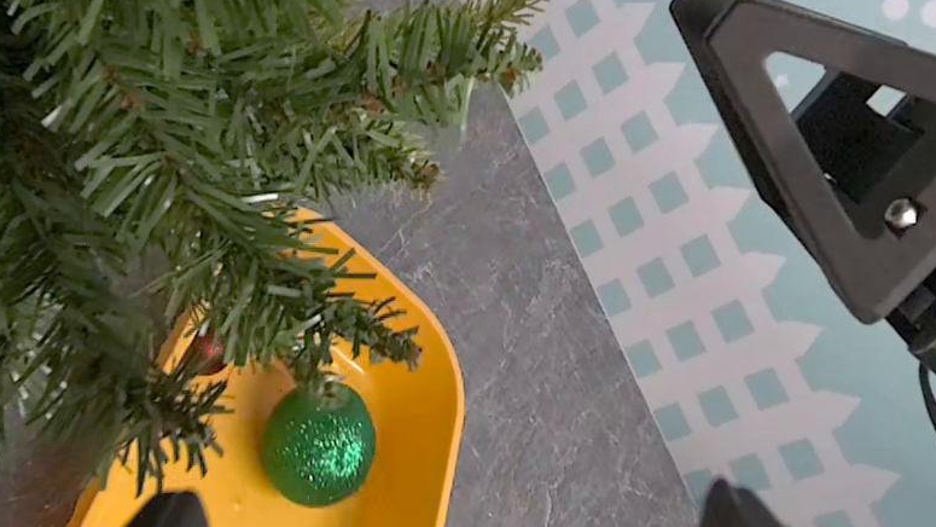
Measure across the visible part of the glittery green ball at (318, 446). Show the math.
Physical span ≈ 5.6 cm
Edges: (262, 446), (375, 446)
Span in the image = 375 - 262 = 113 px
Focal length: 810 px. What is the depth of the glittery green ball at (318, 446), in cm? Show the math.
Depth = focal length * physical span / span in the image = 810 * 5.6 / 113 = 40.1 cm
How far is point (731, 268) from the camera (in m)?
0.73
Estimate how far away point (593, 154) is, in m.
0.81
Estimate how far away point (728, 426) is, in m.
0.74
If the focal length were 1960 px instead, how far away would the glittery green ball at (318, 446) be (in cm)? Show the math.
Depth = focal length * physical span / span in the image = 1960 * 5.6 / 113 = 97.1 cm
